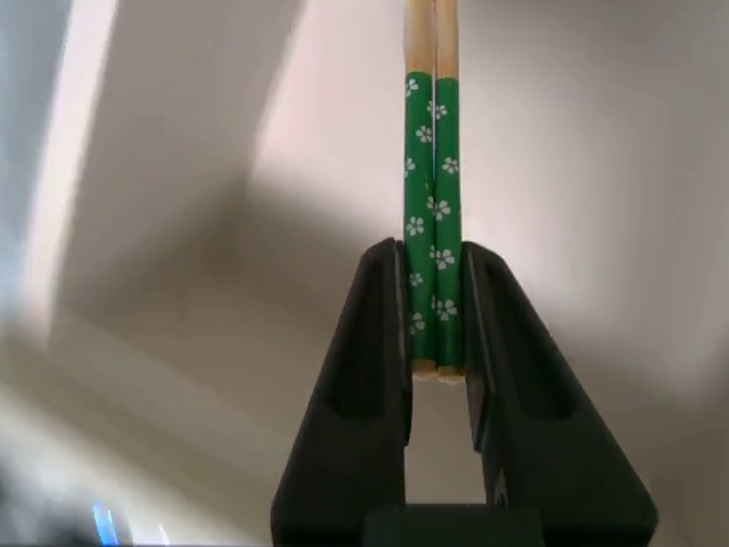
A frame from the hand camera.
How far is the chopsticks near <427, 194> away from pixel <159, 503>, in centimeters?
16.5 centimeters
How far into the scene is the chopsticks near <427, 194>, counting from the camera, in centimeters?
13.6 centimeters
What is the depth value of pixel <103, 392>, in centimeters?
24.1 centimeters
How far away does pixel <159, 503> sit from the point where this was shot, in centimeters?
21.0 centimeters
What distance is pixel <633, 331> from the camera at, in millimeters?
309 millimeters
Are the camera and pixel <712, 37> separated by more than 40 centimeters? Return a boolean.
false
